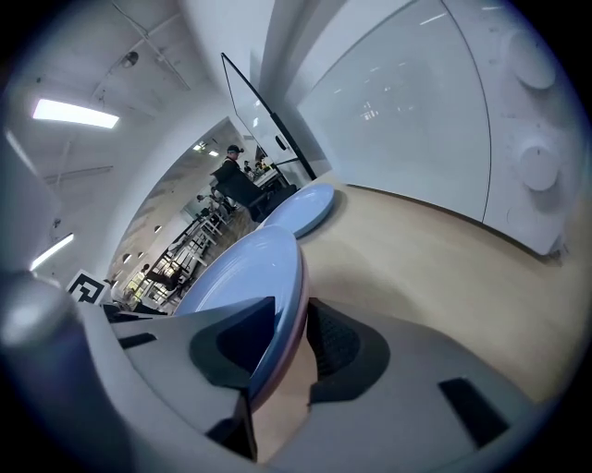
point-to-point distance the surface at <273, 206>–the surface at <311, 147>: 0.70 m
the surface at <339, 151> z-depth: 0.29 m
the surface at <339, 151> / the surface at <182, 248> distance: 4.06 m
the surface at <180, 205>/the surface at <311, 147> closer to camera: the surface at <311, 147>
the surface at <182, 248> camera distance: 3.05 m
